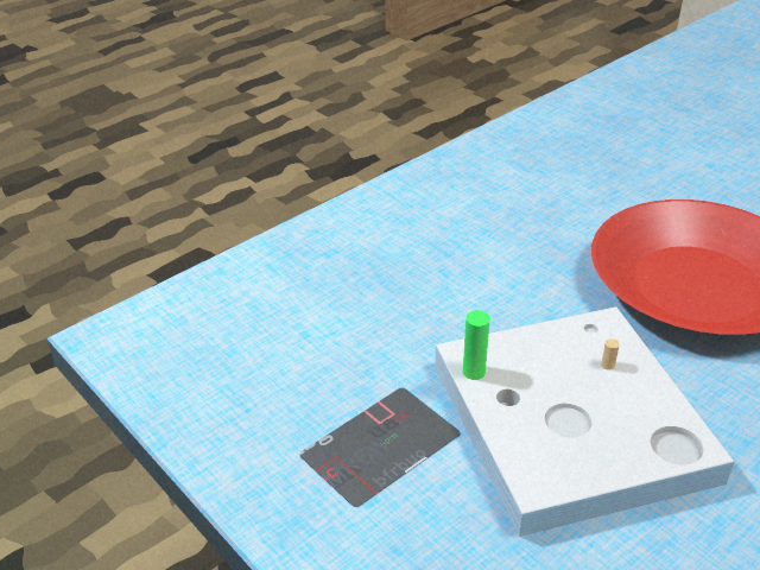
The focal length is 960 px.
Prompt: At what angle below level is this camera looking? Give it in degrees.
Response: 39°.

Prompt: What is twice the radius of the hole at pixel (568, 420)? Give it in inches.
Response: 1 in.

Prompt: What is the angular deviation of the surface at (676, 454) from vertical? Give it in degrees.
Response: 90°.

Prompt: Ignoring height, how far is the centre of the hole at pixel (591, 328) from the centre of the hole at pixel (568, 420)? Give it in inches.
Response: 3 in.

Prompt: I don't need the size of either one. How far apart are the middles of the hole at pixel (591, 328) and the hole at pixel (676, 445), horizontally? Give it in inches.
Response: 4 in.

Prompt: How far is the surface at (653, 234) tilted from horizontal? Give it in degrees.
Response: 31°.

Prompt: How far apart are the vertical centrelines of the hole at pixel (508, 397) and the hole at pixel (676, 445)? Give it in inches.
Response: 4 in.

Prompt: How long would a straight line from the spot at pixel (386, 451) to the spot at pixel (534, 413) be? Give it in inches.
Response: 4 in.

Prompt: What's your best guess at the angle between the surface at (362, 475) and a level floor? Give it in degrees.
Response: 0°.

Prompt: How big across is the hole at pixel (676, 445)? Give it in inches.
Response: 1 in.

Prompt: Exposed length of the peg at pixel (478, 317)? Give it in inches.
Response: 2 in.

